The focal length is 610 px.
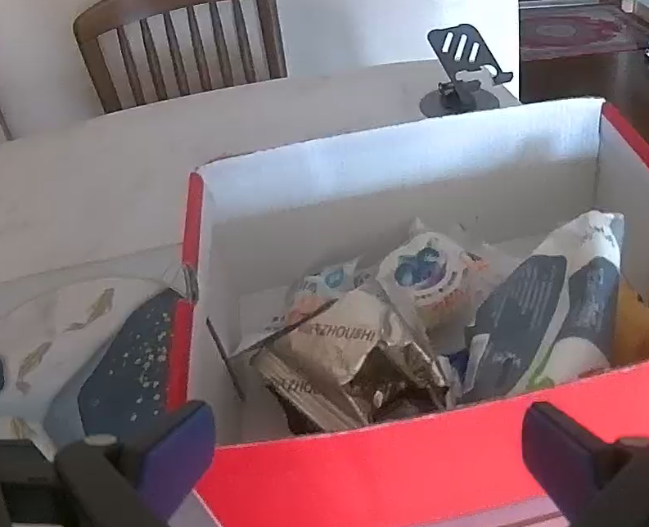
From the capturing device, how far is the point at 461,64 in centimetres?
56.0

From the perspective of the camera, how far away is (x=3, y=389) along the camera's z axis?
41.5 centimetres

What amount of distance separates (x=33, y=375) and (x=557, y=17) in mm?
2982

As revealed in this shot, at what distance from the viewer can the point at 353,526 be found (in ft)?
0.928

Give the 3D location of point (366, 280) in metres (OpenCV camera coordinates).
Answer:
(0.026, 0.010, 0.375)

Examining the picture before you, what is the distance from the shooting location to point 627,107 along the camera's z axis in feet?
6.625

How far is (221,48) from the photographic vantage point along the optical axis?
4.279 ft

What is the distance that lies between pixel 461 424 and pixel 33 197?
1.861 ft

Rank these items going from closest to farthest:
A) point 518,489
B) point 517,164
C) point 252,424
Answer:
point 518,489 < point 252,424 < point 517,164

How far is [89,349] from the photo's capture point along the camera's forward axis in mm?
433

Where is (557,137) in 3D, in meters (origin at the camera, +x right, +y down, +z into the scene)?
(0.158, -0.087, 0.388)

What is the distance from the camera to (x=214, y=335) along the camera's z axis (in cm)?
32.6

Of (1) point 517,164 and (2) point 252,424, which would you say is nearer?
(2) point 252,424

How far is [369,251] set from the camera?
0.435m

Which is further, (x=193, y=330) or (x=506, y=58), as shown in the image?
(x=506, y=58)

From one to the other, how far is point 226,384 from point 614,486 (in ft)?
0.908

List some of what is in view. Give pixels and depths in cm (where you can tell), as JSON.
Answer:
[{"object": "small blueberry pouch", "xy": [425, 275], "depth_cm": 36.4}, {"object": "red cardboard box", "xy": [466, 471], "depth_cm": 25.4}, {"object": "phone stand", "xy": [466, 78], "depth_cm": 55.4}, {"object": "big grey-and-white bag", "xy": [556, 316]}]
